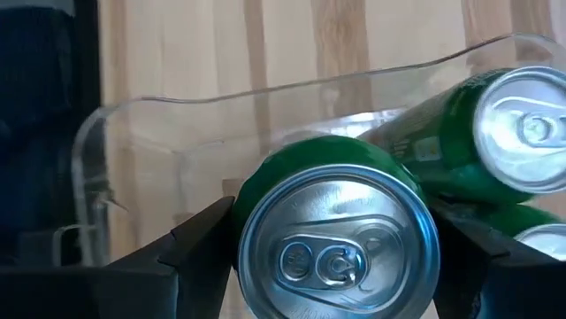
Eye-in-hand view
distance camera the surface at (82,239)
(Unit: inches)
Answer:
The camera is 8.6 inches from the surface at (82,239).
distance camera the surface at (424,246)
(Unit: inches)
Answer:
The camera is 2.9 inches from the surface at (424,246).
distance camera the surface at (418,192)
(Unit: inches)
Answer:
The camera is 3.1 inches from the surface at (418,192).
distance camera the surface at (197,238)
(Unit: inches)
Answer:
The camera is 2.8 inches from the surface at (197,238).
distance camera the surface at (316,237)
(Unit: inches)
Answer:
The camera is 2.9 inches from the surface at (316,237).
distance camera the surface at (187,23)
(Unit: inches)
Answer:
The camera is 10.0 inches from the surface at (187,23).
Say the depth of the surface at (318,247). (Unit: inches)
Answer:
I'd estimate 2.9 inches.
